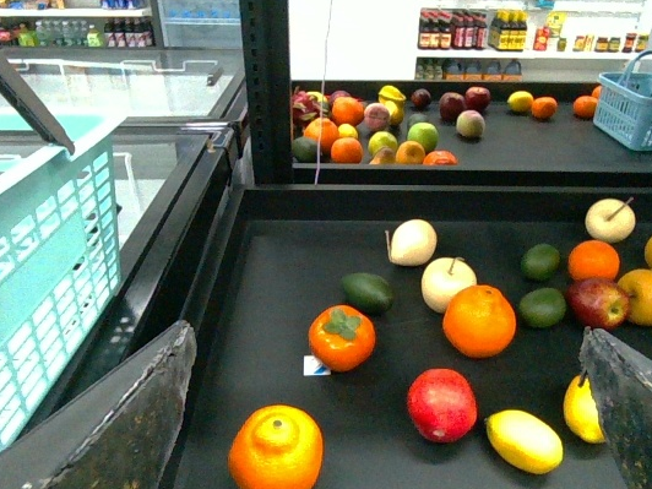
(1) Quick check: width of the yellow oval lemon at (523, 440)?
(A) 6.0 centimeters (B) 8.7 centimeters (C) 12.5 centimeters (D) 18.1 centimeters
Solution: (A)
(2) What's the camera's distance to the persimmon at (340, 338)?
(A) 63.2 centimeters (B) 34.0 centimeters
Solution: (A)
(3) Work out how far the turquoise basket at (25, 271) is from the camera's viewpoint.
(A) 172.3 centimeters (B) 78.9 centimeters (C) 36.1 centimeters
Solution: (C)
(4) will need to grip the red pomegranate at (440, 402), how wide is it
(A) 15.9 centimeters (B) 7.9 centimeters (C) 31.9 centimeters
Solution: (B)
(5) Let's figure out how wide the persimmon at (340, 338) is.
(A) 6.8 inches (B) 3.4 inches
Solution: (B)
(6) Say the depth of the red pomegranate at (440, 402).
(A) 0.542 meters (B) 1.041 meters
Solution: (A)
